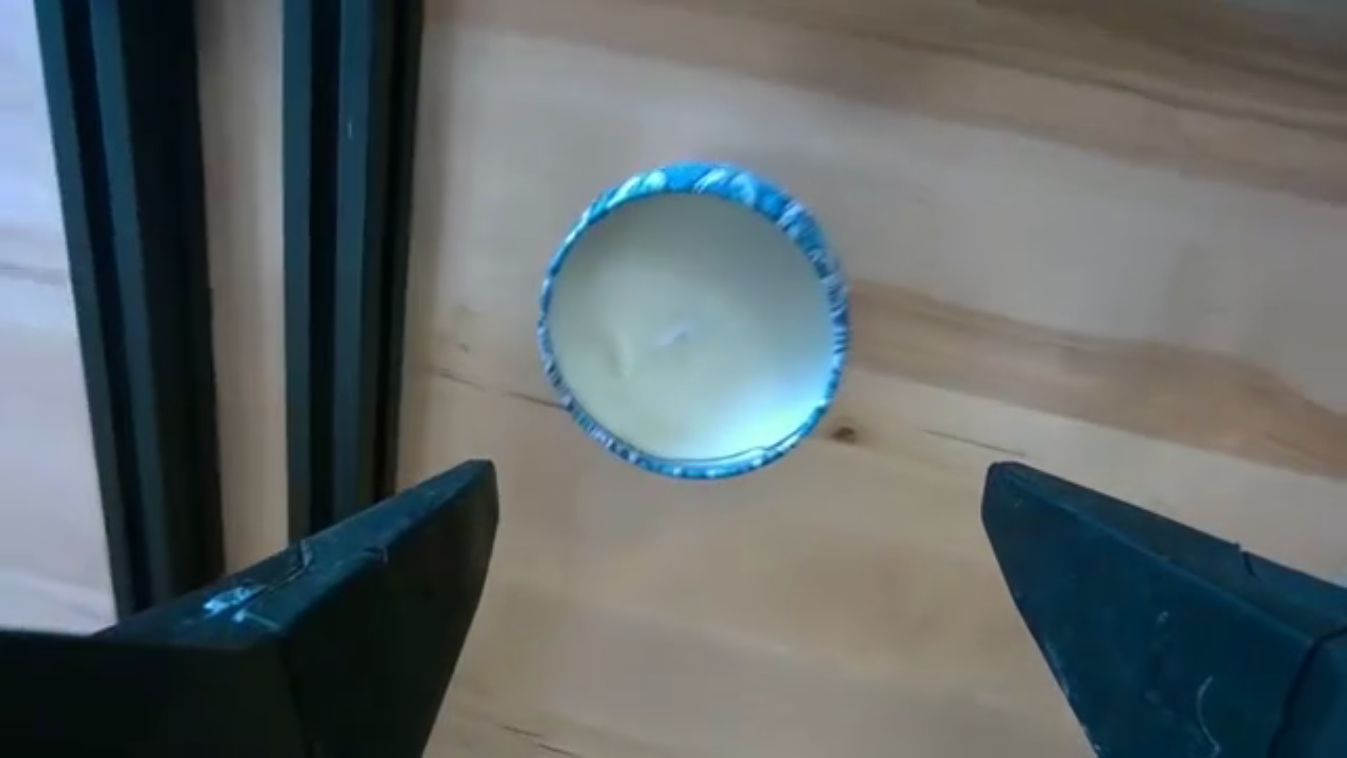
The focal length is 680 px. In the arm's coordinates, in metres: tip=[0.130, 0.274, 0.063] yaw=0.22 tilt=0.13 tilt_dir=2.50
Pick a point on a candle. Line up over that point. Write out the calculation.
Candle: at (691, 318)
Going straight down, the gripper lands at: (741, 447)
Gap right in the image: about -0.010 m
Gap up in the image: about 0.026 m
Image right, in the arm's axes = (cos(yaw), sin(yaw)) = (cos(0.22), sin(0.22)) = (0.976, 0.218)
Image up, in the arm's axes = (-sin(yaw), cos(yaw)) = (-0.218, 0.976)
Move = gap right * image right + gap up * image up = -0.010 * (0.976, 0.218) + 0.026 * (-0.218, 0.976) = (-0.015, 0.023) m
Goal = tip + move = (0.130, 0.274) + (-0.015, 0.023) = (0.115, 0.297) m
Distance to move = sqrt((-0.015)^2 + 0.023^2) = 0.027 m
Lined up before moving (within 0.02 m)? 0.027 >= 0.02, so no
